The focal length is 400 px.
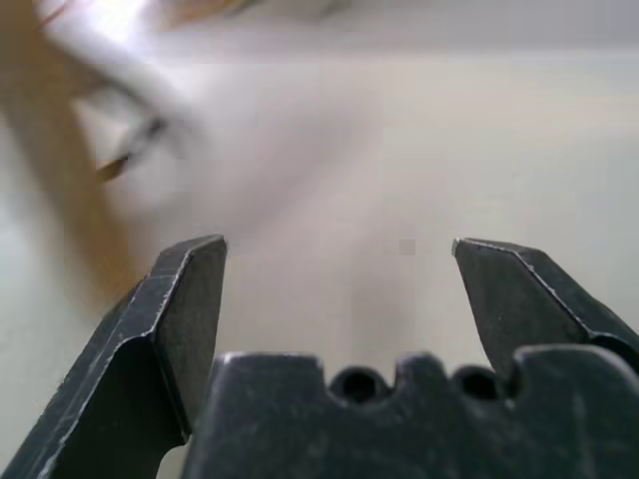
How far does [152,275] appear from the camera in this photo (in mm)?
70

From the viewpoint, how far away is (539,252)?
7.5 centimetres

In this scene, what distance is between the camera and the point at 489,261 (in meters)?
0.086

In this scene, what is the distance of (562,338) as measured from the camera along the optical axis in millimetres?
64

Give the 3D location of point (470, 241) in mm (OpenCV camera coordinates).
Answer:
(38, 1, 95)

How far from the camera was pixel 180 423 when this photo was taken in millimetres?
65

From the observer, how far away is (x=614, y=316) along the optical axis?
0.062 metres

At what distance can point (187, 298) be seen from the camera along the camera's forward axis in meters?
0.070

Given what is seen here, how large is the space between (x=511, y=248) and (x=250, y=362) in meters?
0.056

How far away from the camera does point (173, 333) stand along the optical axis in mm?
63

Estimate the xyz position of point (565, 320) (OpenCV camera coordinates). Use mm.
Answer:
(41, 13, 63)

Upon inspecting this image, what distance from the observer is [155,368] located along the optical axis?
59mm

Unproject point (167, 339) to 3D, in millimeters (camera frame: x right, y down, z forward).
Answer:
(-23, 16, 61)
